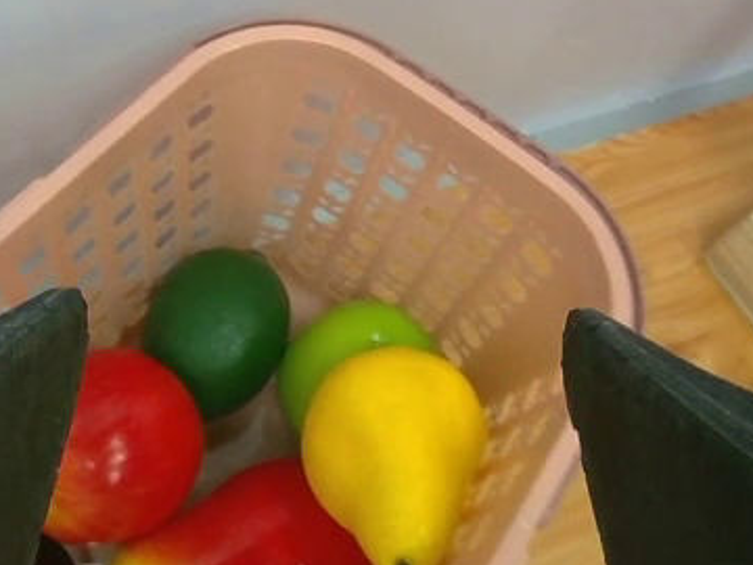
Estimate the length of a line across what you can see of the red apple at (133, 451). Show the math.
Physical size ~ 7.3 cm
Edges: (110, 543), (157, 361)
Size in the image = sqrt((157 - 110)**2 + (543 - 361)**2) = 188 px
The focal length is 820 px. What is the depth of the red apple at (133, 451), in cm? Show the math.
Distance from the camera = focal length * physical size / size in the image = 820 * 7.3 / 188 = 31.8 cm
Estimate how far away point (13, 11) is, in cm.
28.4
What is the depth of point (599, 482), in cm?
12.6
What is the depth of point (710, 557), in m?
0.090
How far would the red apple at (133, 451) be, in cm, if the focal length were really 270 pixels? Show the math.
Distance from the camera = focal length * physical size / size in the image = 270 * 7.3 / 188 = 10.5 cm
